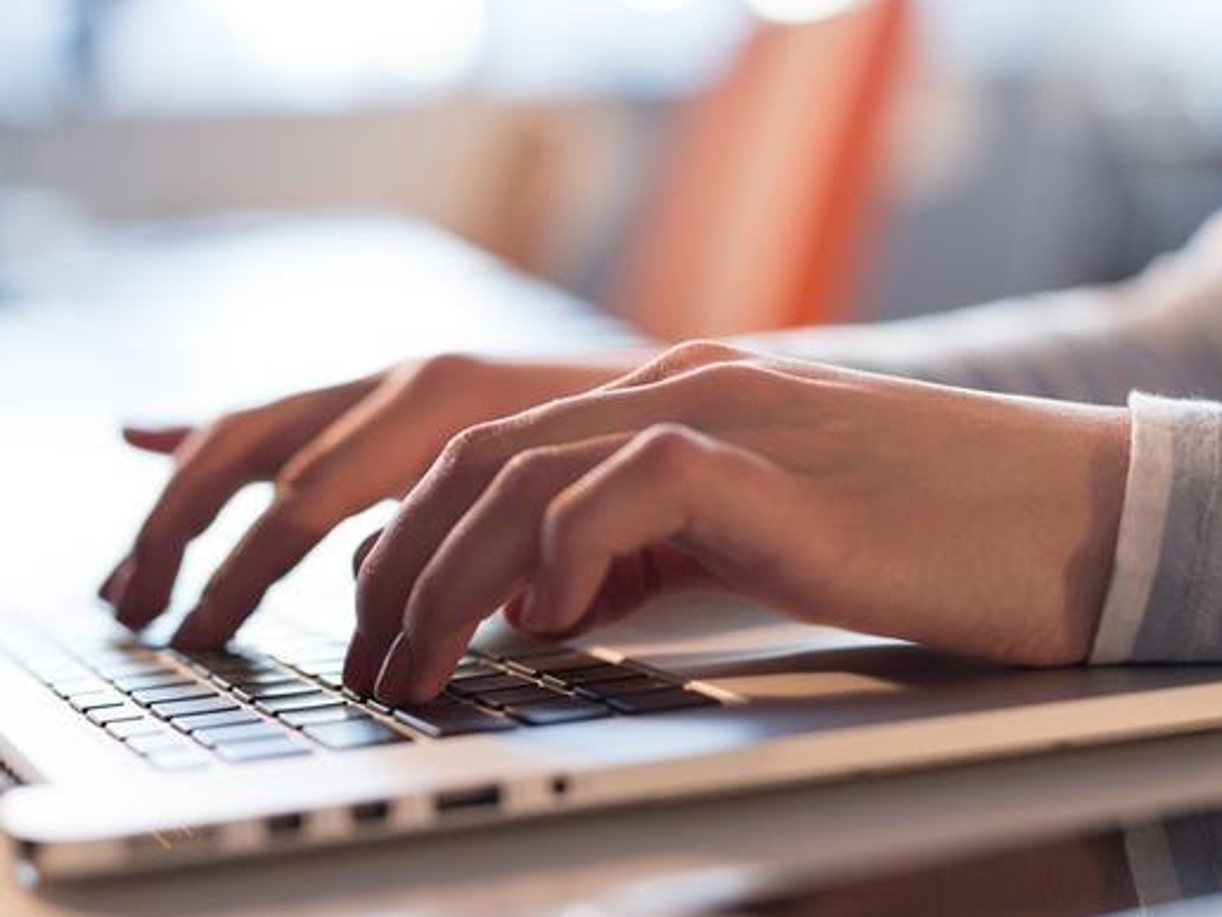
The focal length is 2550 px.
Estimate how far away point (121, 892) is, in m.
0.390
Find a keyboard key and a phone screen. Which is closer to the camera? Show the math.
Keyboard key: at (453, 719), depth ~ 44.4 cm
Phone screen: at (1090, 880), depth ~ 37.0 cm
Depths: 37.0 < 44.4
Answer: phone screen
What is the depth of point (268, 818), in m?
0.394
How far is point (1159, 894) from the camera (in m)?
0.364
